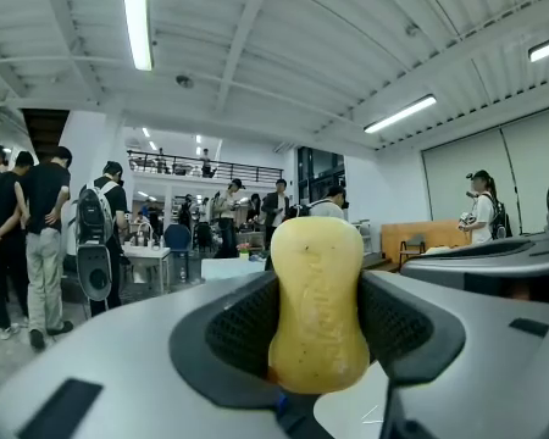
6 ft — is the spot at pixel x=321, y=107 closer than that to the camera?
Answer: No
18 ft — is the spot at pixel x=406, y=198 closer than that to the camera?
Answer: Yes
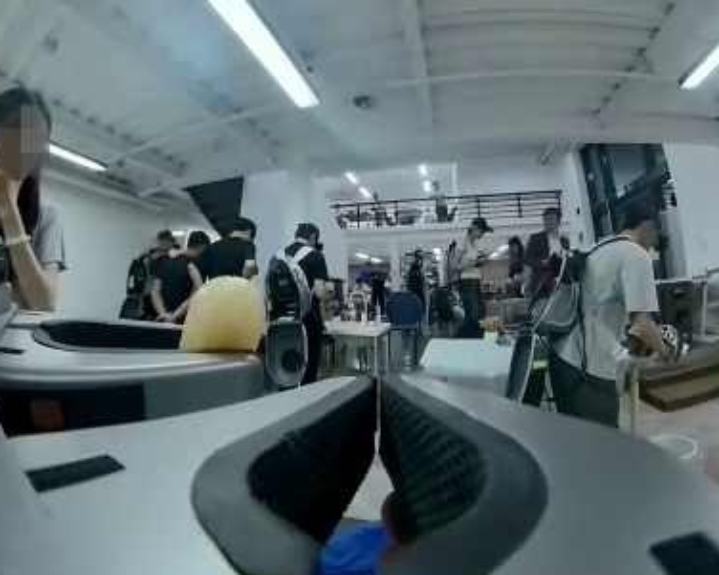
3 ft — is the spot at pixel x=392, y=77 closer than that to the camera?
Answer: No
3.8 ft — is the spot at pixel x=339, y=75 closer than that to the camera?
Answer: No
